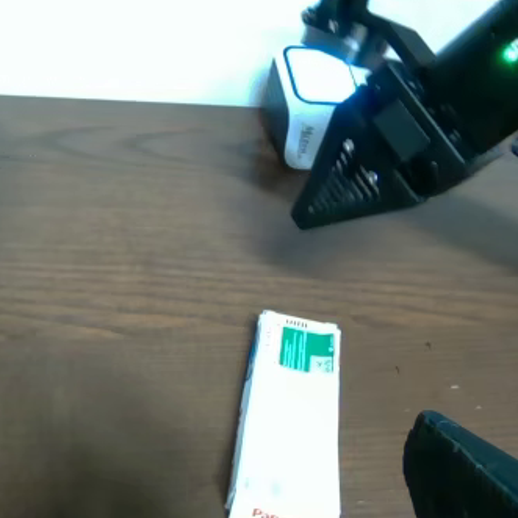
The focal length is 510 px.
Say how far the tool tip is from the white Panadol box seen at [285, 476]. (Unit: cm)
approximately 18.3 cm
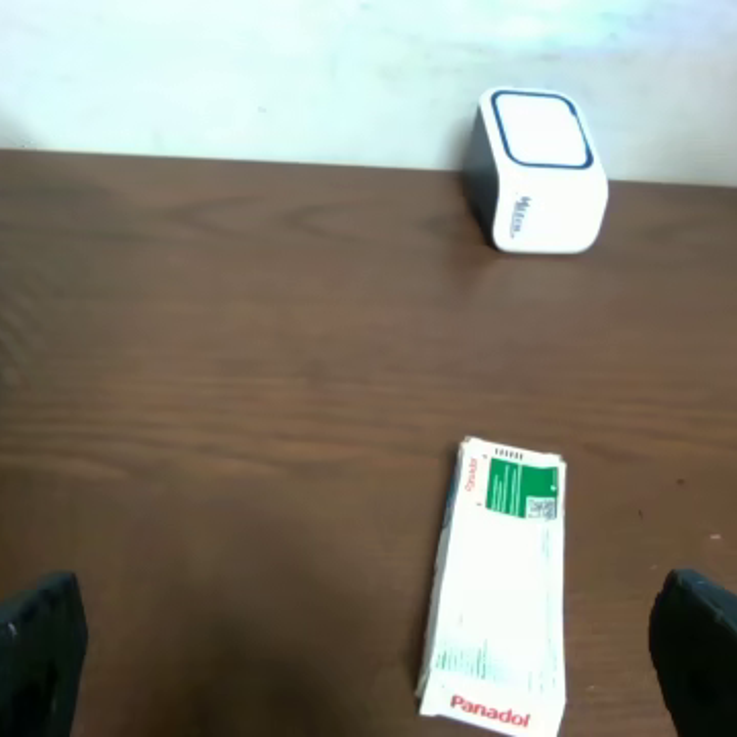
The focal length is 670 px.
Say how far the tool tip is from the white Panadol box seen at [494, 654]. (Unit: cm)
approximately 18.3 cm
